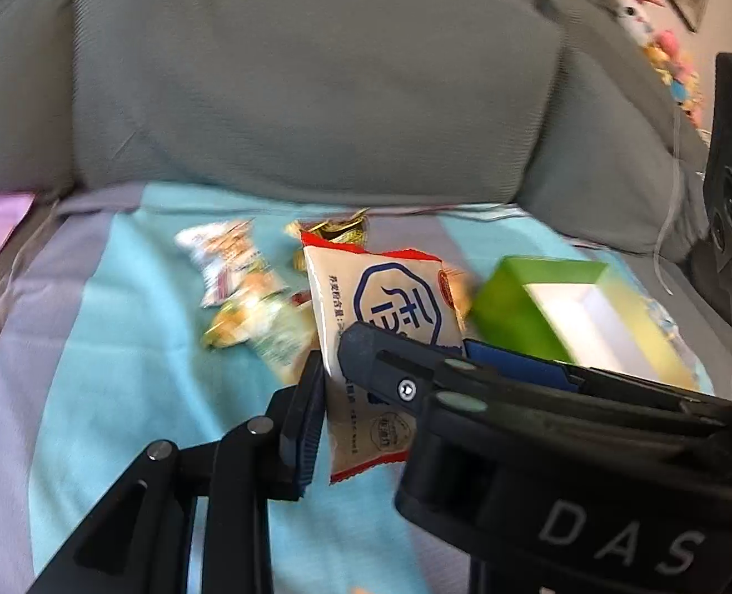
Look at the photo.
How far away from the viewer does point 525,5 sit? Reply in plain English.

I'd estimate 31.5 cm.

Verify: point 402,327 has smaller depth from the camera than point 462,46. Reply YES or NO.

YES

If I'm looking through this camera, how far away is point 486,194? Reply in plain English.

Close to 47.5 cm.

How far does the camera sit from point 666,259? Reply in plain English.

It's about 79.6 cm away.

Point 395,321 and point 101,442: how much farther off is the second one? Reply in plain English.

3.2 cm.

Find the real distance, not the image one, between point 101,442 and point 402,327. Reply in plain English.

Roughly 20.3 cm.

